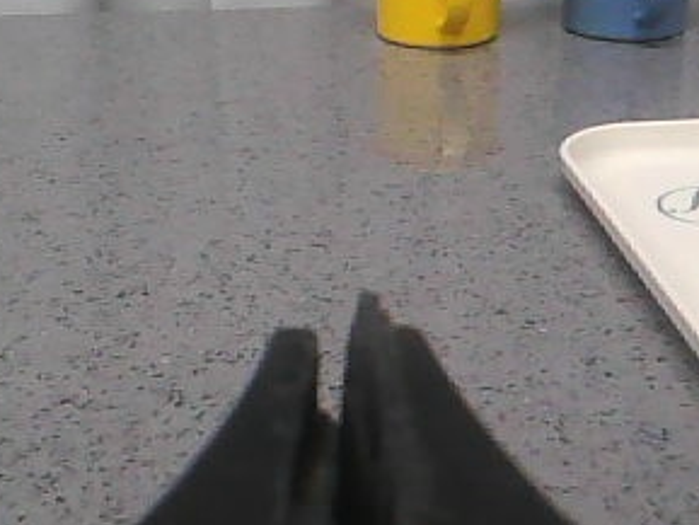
Of the two, the spot at column 85, row 332 and the spot at column 605, row 88, which is closest to the camera? Reply in plain English.
Measured from the camera, the closer of the spot at column 85, row 332 and the spot at column 605, row 88 is the spot at column 85, row 332.

Of the two, the spot at column 632, row 1 and the spot at column 542, row 322, which is closest to the camera? Reply in plain English.
Measured from the camera, the closer of the spot at column 632, row 1 and the spot at column 542, row 322 is the spot at column 542, row 322.

Of the two, the spot at column 649, row 293 and the spot at column 659, row 405, which is closest to the camera? Reply in plain English.
Measured from the camera, the closer of the spot at column 649, row 293 and the spot at column 659, row 405 is the spot at column 659, row 405.

Depth of the spot at column 76, row 301 from the viewer? Reply in plain English.
The distance from the camera to the spot at column 76, row 301 comes out to 359 mm.

